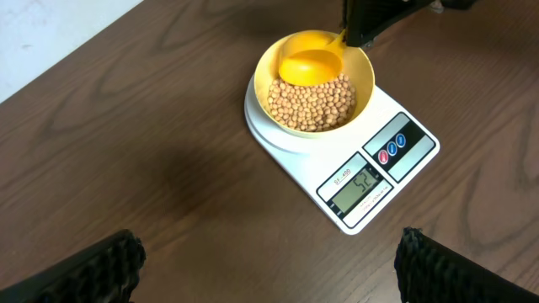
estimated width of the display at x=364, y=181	2.1 cm
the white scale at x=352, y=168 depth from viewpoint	30.2 cm
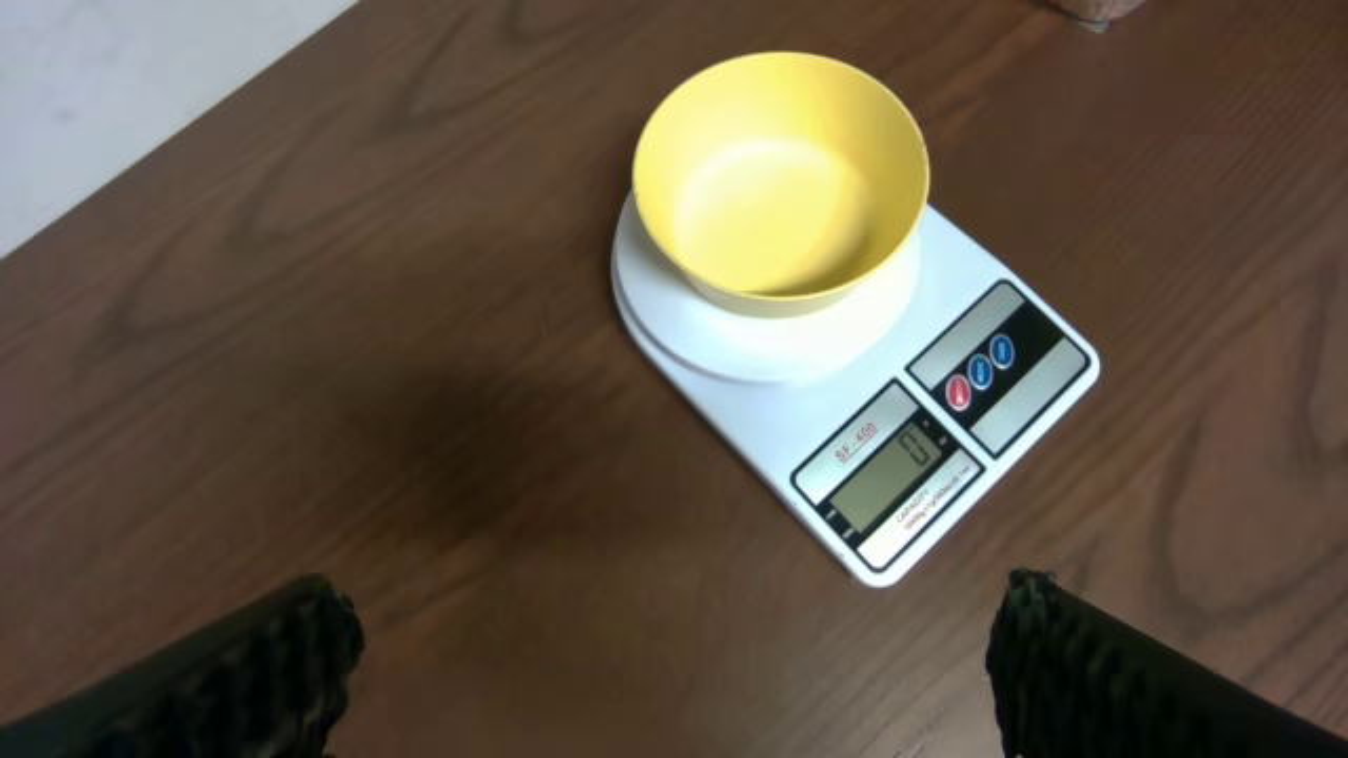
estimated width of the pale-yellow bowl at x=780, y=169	11.7 cm
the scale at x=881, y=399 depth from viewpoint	30.4 cm
